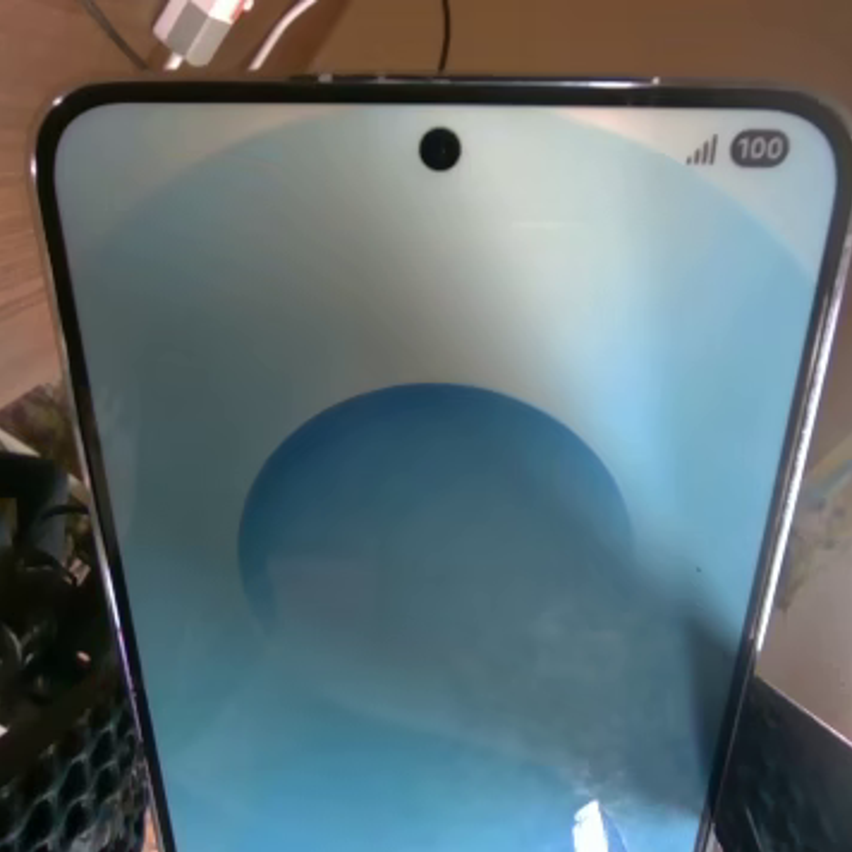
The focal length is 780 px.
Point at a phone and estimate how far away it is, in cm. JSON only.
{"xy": [443, 297], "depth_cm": 7.0}
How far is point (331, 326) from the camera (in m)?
0.071
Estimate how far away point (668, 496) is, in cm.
7.7
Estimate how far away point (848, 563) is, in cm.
301.4
